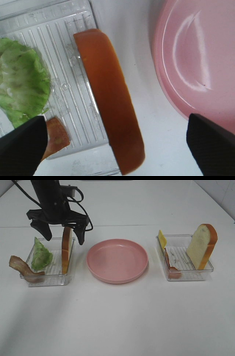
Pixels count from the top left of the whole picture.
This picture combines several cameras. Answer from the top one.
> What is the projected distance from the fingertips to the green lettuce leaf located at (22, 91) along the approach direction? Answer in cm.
About 9.9cm, forward only.
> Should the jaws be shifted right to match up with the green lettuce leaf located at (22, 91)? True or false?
false
